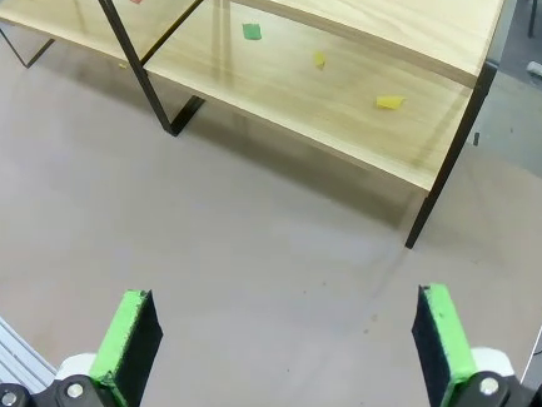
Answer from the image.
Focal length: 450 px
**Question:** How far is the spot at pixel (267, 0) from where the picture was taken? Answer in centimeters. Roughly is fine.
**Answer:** It's 34 centimeters away.

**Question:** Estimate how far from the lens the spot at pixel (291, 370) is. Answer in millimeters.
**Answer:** The depth is 542 millimeters.

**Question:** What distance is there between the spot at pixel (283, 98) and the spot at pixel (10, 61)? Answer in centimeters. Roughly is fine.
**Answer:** Roughly 69 centimeters.

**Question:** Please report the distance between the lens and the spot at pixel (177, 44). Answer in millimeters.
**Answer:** It's 574 millimeters away.

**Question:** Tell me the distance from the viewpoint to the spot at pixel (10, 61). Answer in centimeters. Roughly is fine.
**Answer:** The spot at pixel (10, 61) sits about 84 centimeters away.

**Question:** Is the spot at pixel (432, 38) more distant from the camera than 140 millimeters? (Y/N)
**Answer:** Y

